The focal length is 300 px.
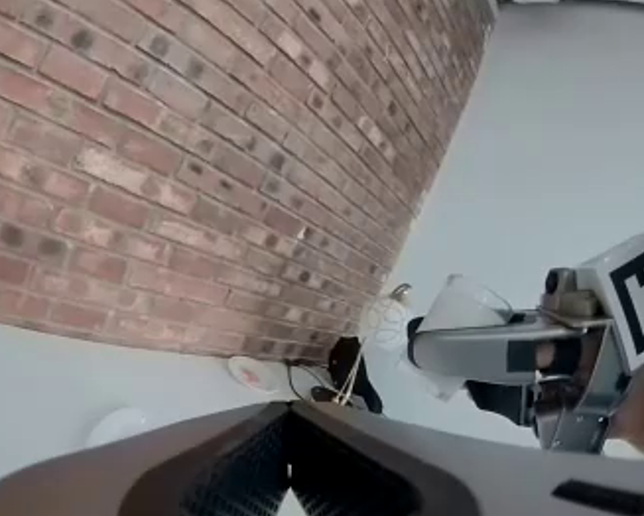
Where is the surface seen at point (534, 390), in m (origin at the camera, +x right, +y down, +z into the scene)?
(0.174, 0.106, 0.207)

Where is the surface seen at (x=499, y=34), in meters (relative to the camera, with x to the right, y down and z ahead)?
(0.894, -1.081, 1.169)

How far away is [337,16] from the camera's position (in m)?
0.619

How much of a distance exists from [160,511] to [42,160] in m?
0.553

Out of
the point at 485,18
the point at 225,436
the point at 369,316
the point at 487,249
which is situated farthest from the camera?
the point at 485,18

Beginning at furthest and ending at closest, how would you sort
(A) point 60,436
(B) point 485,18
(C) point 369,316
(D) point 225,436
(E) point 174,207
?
(B) point 485,18 → (C) point 369,316 → (E) point 174,207 → (A) point 60,436 → (D) point 225,436

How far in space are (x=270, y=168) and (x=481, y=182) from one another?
860mm

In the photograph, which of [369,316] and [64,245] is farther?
[369,316]

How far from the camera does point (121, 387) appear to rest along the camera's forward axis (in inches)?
17.37

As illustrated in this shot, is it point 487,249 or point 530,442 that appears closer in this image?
point 530,442

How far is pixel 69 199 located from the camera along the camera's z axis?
39.7 cm

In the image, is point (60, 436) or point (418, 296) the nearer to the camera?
point (60, 436)

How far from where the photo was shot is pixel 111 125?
404 mm

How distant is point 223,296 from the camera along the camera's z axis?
69.1 centimetres

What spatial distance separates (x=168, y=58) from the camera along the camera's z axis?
1.391ft

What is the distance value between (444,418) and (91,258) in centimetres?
110.1

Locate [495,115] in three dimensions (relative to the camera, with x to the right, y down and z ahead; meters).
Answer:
(0.735, -0.591, 1.111)

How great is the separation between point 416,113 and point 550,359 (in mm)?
991

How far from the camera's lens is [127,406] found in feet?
1.345

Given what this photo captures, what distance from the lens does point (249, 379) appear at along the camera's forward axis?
2.354ft

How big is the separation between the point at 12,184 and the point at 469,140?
1426mm

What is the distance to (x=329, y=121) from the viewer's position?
722mm

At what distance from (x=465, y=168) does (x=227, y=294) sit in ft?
3.363
